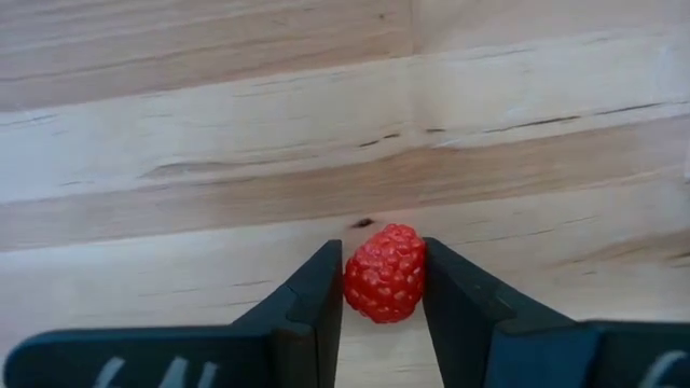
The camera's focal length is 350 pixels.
What distance separates the spot at (380, 151) from the camera? Tell me briefly.
Answer: The depth at the spot at (380, 151) is 10.5 centimeters.
What's the camera's distance to the raspberry @ (385, 273)? Tell me briefly.
Answer: The raspberry @ (385, 273) appears at a camera distance of 9.4 centimeters.
What depth would a depth sensor at the camera report for the spot at (37, 144)? Tell me briefly.
Answer: The depth of the spot at (37, 144) is 10.9 centimeters.
What's the spatial distance between the raspberry @ (385, 273) and the spot at (493, 45)? Answer in a sentence.
Answer: Measured in 3D, the distance from the raspberry @ (385, 273) to the spot at (493, 45) is 6.9 centimeters.
Report the point-to-point distance between the spot at (380, 151) and the spot at (540, 120). Answer in a sentence.
Answer: The Euclidean distance from the spot at (380, 151) to the spot at (540, 120) measures 4.7 centimeters.
Find the real distance, not the image one, between the spot at (11, 68) and the spot at (251, 82). Answer in a sentence.
Answer: As the crow flies, the spot at (11, 68) to the spot at (251, 82) is 7.3 centimeters.
